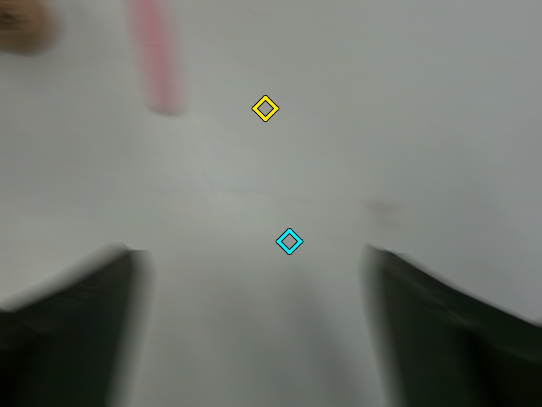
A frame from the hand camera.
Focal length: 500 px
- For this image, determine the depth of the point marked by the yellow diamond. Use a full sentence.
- From the look of it, the point marked by the yellow diamond is 26.9 cm from the camera.
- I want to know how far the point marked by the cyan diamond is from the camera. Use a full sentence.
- Seen from the camera, the point marked by the cyan diamond lies at a depth of 26.2 cm.
